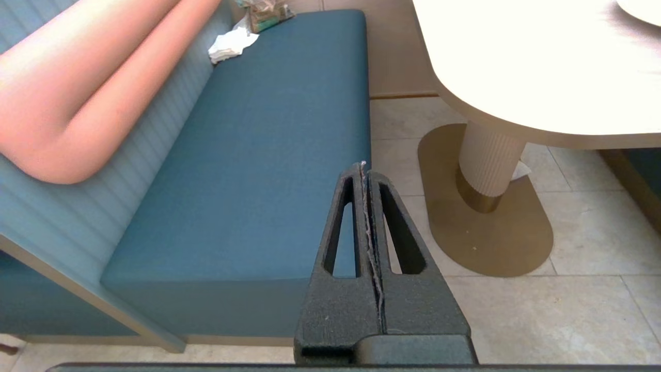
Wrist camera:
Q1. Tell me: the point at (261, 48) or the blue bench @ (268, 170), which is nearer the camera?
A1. the blue bench @ (268, 170)

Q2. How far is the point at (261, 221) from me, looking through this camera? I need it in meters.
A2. 0.620 m

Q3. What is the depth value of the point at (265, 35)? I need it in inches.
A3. 47.0 in

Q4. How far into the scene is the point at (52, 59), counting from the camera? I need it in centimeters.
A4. 48.0 cm

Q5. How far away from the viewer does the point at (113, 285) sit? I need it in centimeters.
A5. 58.5 cm

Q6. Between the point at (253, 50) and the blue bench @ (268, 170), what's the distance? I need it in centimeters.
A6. 60.5 cm

